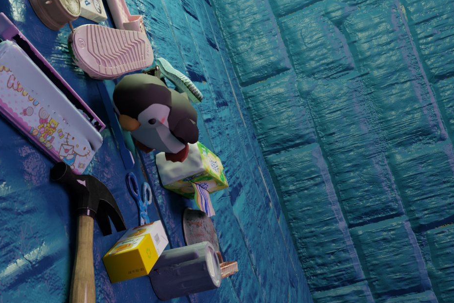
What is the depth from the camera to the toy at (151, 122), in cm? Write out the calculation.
Opposite edges: (147, 74), (147, 152)
Physical size across the line of sight ≈ 14.0 cm
Size in pixels = 152 − 74 = 78 px
Focal length ≈ 450 px
Distance = focal length × physical size / size in pixels = 450 × 14.0 / 78 = 80.8 cm
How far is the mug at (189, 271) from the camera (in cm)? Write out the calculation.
Opposite edges: (150, 279), (219, 262)
Physical size across the line of sight ≈ 12.2 cm
Size in pixels = √((219 − 150)² + (279 − 262)²) = 71 px
Distance = focal length × physical size / size in pixels = 450 × 12.2 / 71 = 77.3 cm
